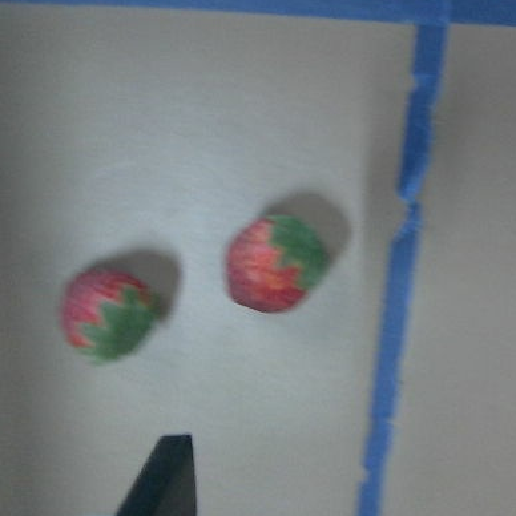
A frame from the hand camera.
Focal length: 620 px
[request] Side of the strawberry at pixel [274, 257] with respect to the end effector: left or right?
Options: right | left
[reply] left
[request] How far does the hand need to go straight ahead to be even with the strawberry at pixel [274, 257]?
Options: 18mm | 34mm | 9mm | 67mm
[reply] 34mm
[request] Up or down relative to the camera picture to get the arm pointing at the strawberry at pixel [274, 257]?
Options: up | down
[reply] up
